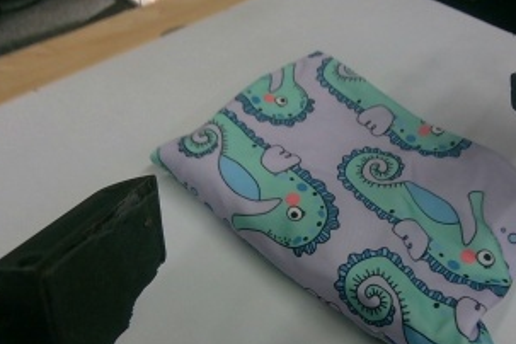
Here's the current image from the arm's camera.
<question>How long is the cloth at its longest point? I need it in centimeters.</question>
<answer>20.1</answer>
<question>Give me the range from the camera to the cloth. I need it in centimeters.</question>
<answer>21.3</answer>
